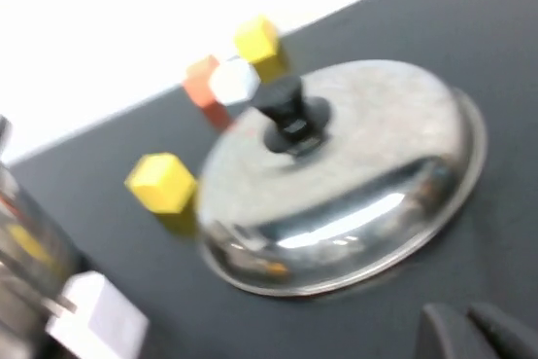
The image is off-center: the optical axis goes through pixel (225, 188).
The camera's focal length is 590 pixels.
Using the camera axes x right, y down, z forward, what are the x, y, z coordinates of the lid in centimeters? 8.1, -1.4, 37.0
